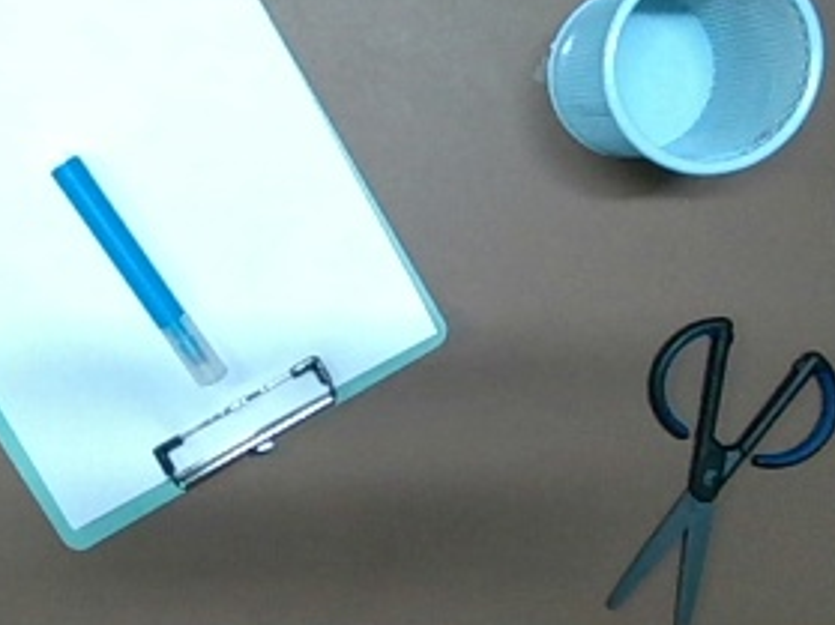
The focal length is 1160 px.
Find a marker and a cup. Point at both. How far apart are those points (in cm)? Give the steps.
Marker: pixel (73, 174), depth ≈ 55.3 cm
Cup: pixel (686, 70), depth ≈ 55.1 cm
Offset across the image ≈ 29.7 cm
Depth offset = 55.3 - 55.1 = 0.2 cm
Total distance = √(offset across the image² + depth offset²) = √(29.7² + 0.2²) = 29.7 cm
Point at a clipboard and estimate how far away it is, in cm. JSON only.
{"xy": [55, 10], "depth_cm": 55.3}
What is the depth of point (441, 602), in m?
0.596
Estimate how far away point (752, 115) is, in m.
0.501
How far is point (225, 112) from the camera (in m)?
0.560
